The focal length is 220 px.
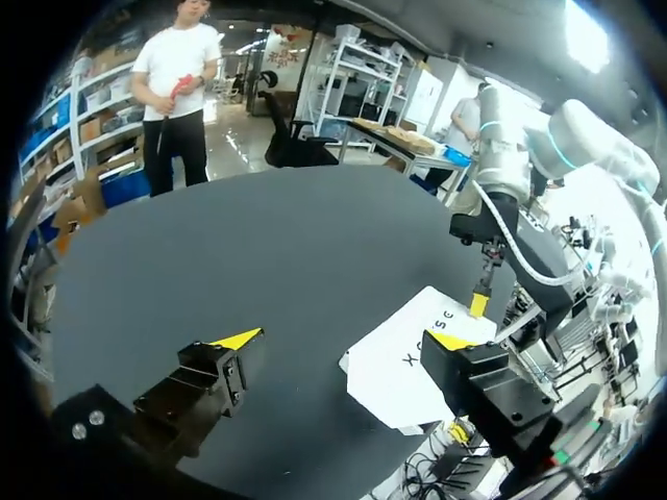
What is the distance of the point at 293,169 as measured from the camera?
2.069 ft

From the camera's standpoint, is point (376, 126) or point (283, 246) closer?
point (283, 246)

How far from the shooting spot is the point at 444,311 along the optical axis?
0.970 feet

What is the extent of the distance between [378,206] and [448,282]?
0.280 metres

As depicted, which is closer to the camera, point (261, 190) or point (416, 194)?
point (261, 190)

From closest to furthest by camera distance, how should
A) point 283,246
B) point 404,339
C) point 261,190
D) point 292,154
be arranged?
1. point 404,339
2. point 283,246
3. point 261,190
4. point 292,154

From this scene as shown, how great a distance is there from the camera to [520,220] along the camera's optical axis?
1.081m

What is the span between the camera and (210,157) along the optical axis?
2.092 m

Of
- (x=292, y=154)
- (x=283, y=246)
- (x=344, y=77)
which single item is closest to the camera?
(x=283, y=246)

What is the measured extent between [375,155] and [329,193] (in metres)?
3.397

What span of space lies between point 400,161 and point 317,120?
1.511 metres

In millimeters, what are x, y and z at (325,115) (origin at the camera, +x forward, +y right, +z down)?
(2531, -235, -1934)

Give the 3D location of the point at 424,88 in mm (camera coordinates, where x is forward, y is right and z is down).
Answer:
(2839, 1450, -3012)

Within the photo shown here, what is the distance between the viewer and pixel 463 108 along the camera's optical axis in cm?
158.8

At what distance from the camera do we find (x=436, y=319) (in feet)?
0.934

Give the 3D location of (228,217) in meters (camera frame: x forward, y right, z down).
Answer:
(0.411, -0.239, -0.084)

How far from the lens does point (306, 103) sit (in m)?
2.587

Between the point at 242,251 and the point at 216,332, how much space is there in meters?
0.157

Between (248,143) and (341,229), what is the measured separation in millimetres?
2950

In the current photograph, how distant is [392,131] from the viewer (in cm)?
145.2

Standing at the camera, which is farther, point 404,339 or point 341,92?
point 341,92

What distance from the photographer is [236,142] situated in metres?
2.569

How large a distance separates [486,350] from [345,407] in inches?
8.78
